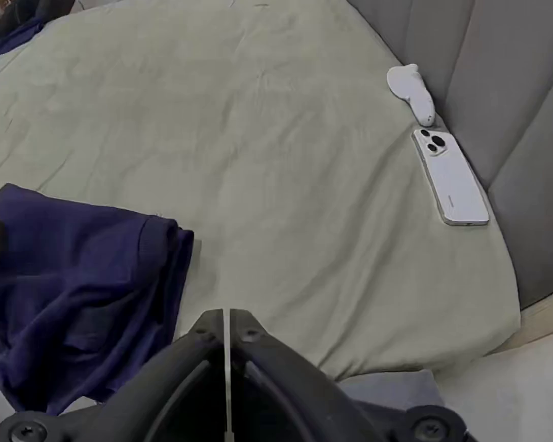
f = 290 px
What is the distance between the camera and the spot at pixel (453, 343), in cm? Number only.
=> 24.2
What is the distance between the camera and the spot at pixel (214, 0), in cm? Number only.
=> 67.7
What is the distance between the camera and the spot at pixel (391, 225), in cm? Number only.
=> 30.8
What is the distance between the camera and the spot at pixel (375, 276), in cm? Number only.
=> 27.8
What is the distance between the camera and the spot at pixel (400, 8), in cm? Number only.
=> 43.1
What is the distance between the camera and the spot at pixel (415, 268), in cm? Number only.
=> 28.3
